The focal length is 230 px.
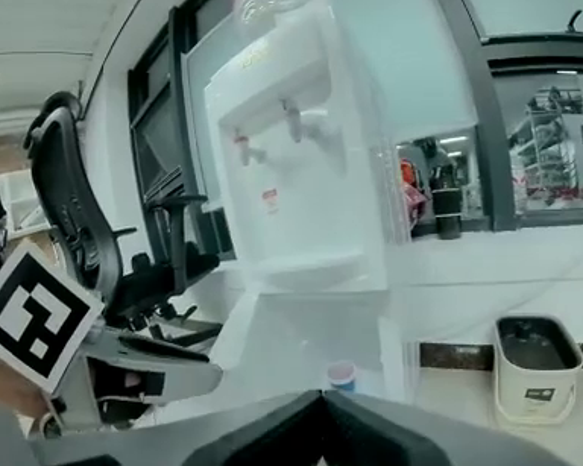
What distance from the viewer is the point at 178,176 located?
1638 mm

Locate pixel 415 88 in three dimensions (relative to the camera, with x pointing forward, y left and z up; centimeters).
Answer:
(76.5, -45.7, 58.7)

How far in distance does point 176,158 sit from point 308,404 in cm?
192.4

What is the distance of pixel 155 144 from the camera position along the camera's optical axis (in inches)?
73.27

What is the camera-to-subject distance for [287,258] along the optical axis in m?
0.401

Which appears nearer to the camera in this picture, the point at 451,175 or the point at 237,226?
the point at 237,226

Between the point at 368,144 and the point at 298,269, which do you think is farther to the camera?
the point at 298,269

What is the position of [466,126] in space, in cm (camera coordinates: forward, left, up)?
(67.9, -62.3, 42.3)

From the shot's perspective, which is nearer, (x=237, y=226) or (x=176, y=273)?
(x=237, y=226)

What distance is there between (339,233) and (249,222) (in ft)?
0.603

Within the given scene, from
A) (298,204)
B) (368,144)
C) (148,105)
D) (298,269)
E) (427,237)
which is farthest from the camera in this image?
(148,105)

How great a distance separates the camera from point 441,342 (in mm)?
513

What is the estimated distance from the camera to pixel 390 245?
0.316m

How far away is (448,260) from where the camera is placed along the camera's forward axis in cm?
50.8

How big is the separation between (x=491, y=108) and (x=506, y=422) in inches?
35.55

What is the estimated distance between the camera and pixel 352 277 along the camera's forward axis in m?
0.311

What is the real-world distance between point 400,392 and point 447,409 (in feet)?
0.751

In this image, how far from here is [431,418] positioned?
0.188ft

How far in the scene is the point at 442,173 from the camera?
63.2cm

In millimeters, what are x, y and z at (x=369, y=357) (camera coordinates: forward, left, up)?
(433, -168, -273)

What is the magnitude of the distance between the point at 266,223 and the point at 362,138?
22.8 centimetres

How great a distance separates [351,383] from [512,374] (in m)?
0.336

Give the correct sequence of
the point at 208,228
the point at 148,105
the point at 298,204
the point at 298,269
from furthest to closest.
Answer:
the point at 148,105, the point at 208,228, the point at 298,204, the point at 298,269
